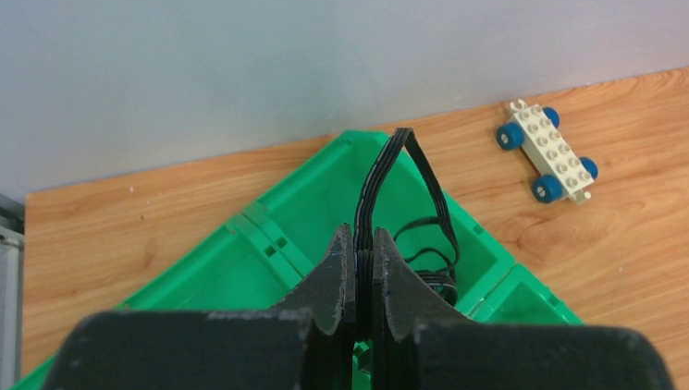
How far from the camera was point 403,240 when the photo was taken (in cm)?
35.8

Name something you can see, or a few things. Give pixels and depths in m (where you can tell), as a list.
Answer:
- tray (293, 214): 0.354 m
- black cable (378, 171)

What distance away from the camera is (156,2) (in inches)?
8.72

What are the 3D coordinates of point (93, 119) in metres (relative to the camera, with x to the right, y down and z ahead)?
(-0.180, -0.055, 0.297)

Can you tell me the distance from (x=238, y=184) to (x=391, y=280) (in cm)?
30.6

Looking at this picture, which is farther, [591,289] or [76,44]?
[591,289]

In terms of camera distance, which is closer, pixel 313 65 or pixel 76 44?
pixel 76 44

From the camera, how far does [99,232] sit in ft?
1.170

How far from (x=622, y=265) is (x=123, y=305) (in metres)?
0.431

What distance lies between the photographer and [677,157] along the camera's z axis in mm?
410

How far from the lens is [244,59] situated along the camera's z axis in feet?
0.911

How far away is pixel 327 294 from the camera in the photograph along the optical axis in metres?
0.086

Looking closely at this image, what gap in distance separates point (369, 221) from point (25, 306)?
33.5 centimetres

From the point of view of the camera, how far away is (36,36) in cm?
22.4

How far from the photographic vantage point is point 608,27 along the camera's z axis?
1.132ft

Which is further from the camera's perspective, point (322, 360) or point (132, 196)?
point (132, 196)

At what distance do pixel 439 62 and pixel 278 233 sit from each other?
19.5 centimetres

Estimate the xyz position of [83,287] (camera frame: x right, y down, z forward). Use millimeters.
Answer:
(-213, 76, 339)
